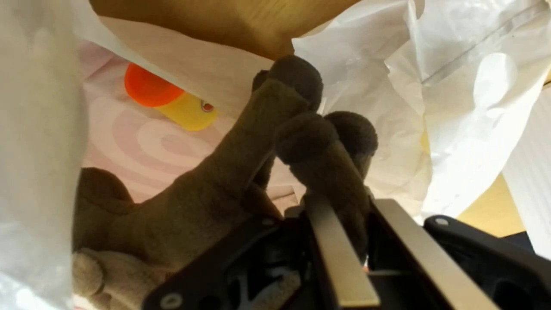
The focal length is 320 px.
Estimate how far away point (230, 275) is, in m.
0.090
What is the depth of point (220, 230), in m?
0.137
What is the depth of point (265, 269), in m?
0.117
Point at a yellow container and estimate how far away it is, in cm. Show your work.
Location: (187, 113)
Opposite edges: (124, 77), (211, 124)
Size in the image = sqrt((211 - 124)^2 + (124 - 77)^2) = 99 px
Actual size: about 7.0 cm
Depth = focal length * actual size / size in the image = 320 * 7.0 / 99 = 22.6 cm
